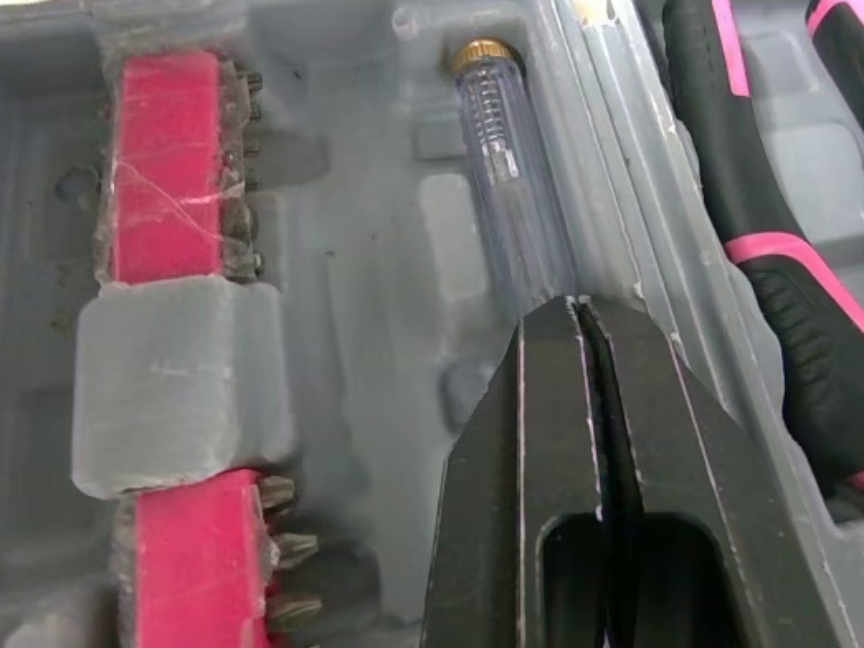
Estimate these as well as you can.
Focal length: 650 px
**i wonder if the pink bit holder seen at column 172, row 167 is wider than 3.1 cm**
no

